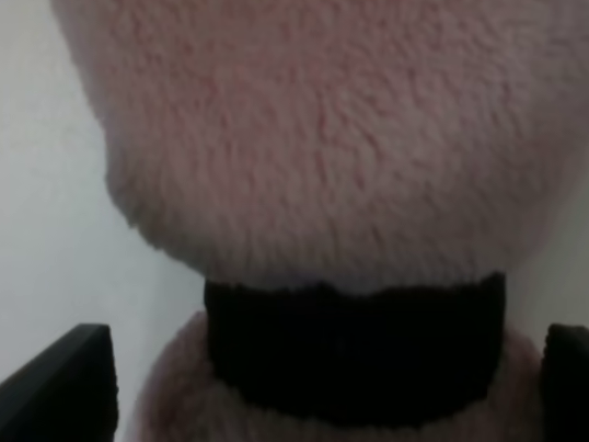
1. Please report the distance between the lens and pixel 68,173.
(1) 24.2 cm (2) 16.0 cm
(2) 16.0 cm
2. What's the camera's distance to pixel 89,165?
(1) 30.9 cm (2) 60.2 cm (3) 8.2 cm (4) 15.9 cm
(4) 15.9 cm
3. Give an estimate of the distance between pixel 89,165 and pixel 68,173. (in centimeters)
0.6 cm
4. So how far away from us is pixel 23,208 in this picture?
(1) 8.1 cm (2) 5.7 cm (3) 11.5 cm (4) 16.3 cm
(4) 16.3 cm
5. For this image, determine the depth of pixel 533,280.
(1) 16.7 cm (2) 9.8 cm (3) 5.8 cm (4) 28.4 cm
(1) 16.7 cm
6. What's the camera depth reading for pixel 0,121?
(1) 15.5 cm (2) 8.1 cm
(1) 15.5 cm
